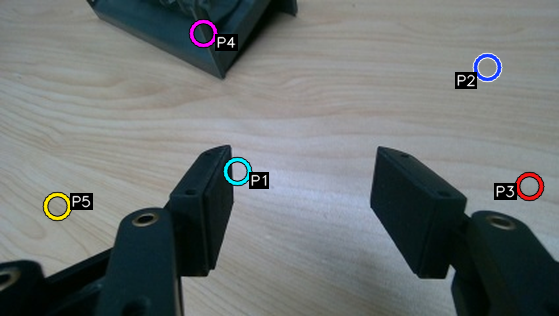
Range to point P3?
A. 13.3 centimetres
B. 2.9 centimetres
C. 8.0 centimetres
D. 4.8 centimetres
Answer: A
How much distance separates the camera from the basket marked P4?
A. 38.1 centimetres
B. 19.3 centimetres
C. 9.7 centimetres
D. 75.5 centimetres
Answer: B
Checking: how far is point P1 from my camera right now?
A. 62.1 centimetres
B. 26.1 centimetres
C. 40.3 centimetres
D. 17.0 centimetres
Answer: D
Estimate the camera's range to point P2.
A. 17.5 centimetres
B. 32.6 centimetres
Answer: A
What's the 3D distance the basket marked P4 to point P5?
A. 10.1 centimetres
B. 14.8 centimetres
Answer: B
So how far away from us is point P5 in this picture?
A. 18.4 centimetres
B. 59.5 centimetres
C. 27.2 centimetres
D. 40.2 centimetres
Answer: A
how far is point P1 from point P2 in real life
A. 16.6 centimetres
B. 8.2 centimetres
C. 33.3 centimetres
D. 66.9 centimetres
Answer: A
